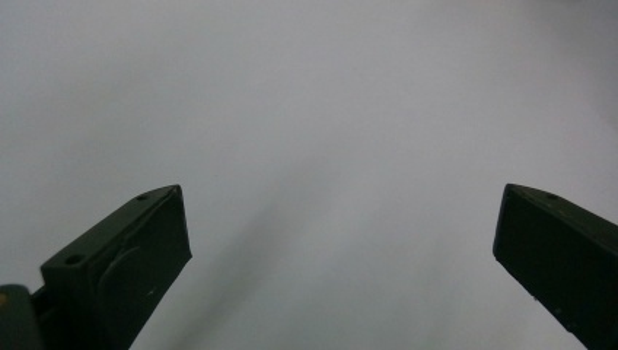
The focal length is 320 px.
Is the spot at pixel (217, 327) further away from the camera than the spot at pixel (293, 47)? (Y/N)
N.
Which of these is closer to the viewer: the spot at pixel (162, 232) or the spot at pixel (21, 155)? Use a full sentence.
Looking at the spot at pixel (162, 232) and the spot at pixel (21, 155), what sits nearer the lens is the spot at pixel (162, 232).
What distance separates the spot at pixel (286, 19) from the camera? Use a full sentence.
The z-distance from the camera to the spot at pixel (286, 19) is 207 mm.
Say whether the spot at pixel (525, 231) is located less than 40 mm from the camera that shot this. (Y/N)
N.
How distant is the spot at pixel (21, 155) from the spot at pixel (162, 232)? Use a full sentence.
The distance from the spot at pixel (162, 232) to the spot at pixel (21, 155) is 119 mm.
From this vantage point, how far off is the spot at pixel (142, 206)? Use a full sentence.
In camera coordinates, the spot at pixel (142, 206) has a depth of 73 mm.
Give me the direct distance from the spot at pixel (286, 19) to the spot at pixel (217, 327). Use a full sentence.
In the real scene, the spot at pixel (286, 19) and the spot at pixel (217, 327) are separated by 184 mm, point to point.
